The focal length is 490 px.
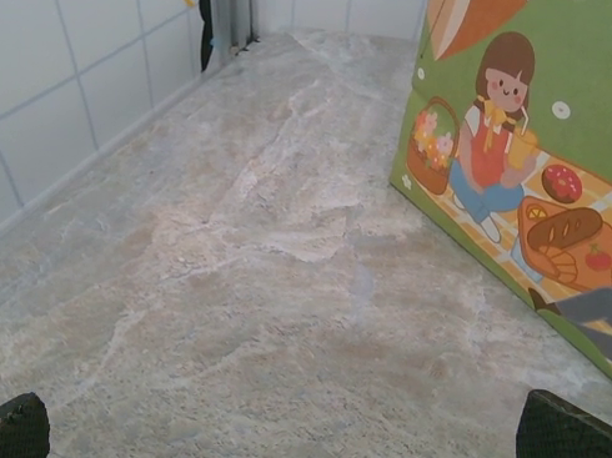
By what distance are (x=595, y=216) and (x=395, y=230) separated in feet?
0.322

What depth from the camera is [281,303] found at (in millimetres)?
212

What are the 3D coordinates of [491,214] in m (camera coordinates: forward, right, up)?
(0.218, 0.080, 0.006)

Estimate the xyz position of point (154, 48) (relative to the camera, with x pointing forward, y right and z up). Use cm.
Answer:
(43.4, -13.6, 16.1)

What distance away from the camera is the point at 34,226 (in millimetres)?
248

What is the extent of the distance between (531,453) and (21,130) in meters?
0.337

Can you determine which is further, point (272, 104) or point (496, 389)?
point (272, 104)

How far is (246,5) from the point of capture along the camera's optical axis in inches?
20.66

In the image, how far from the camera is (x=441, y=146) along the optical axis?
23.6cm

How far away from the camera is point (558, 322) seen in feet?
0.657

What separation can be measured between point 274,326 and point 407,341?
5.4 centimetres

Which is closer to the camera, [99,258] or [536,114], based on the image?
[536,114]

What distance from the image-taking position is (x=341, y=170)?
0.982ft

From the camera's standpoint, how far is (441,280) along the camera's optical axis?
0.743 ft

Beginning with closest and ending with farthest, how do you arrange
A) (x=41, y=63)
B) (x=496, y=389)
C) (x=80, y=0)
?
(x=496, y=389)
(x=41, y=63)
(x=80, y=0)

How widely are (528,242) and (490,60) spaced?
0.074 meters

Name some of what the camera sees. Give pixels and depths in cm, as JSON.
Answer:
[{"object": "paper bag", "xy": [576, 136], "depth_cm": 17.1}]

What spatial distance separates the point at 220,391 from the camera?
0.577 feet
